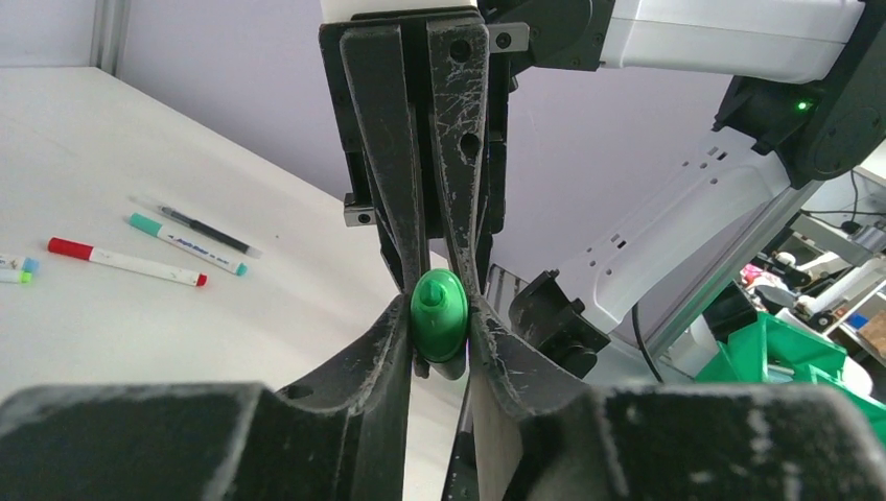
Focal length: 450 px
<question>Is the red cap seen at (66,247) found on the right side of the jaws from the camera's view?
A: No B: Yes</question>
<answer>A: No</answer>
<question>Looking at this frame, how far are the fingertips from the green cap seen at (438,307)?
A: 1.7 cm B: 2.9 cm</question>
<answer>B: 2.9 cm</answer>
